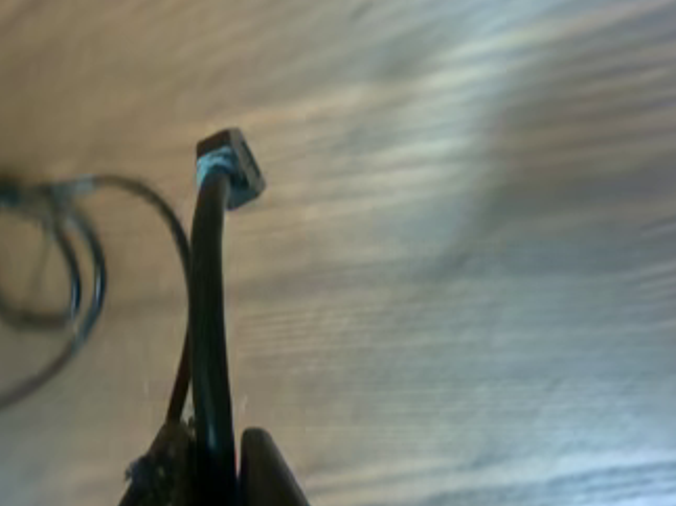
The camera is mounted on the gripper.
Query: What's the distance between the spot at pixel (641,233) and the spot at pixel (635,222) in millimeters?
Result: 4
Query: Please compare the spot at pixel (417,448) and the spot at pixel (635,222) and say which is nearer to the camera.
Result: spot at pixel (635,222)
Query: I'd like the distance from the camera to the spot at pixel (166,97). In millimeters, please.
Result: 290
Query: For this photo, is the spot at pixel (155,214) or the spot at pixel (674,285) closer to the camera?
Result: spot at pixel (674,285)
